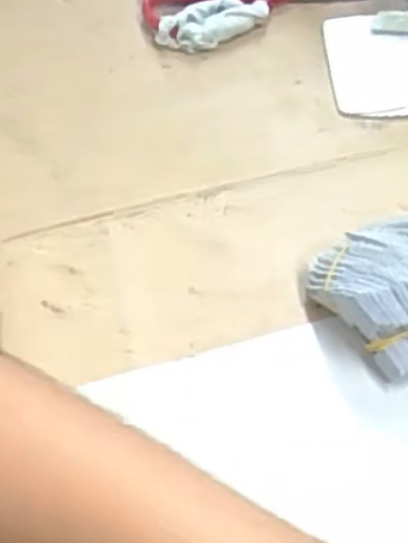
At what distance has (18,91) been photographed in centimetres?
61.5

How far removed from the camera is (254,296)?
451 millimetres

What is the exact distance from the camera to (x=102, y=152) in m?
0.58

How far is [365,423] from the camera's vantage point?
403 millimetres

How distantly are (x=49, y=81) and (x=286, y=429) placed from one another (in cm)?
34.2

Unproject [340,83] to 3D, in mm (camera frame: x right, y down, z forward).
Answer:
(99, -135, 586)

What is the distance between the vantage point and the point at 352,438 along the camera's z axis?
1.314ft

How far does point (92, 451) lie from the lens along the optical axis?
28.1 centimetres

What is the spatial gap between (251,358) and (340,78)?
0.848 feet

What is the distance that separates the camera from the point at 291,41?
24.57 inches

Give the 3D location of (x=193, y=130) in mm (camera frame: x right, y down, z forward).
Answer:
(-6, -98, 584)

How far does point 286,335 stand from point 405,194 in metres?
0.12

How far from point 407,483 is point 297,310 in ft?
0.37

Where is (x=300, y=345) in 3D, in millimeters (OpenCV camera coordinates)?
(51, 39, 425)

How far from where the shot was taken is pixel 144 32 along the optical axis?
640 mm

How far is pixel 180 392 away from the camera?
1.380 feet
